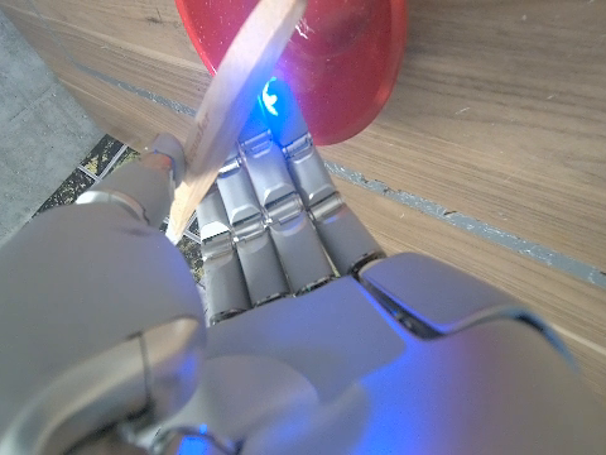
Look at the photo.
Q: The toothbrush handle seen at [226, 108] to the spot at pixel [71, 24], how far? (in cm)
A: distance from the toothbrush handle seen at [226, 108] to the spot at pixel [71, 24] is roughly 55 cm
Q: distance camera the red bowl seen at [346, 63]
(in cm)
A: The red bowl seen at [346, 63] sits 20 cm from the camera.
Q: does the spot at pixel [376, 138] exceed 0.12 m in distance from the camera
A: Yes.
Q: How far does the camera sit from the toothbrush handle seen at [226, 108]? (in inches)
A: In camera coordinates, the toothbrush handle seen at [226, 108] has a depth of 4 in.
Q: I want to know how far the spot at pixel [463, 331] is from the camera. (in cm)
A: From the lens, the spot at pixel [463, 331] is about 7 cm away.
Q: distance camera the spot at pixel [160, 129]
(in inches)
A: The distance between the lens and the spot at pixel [160, 129] is 21 in.
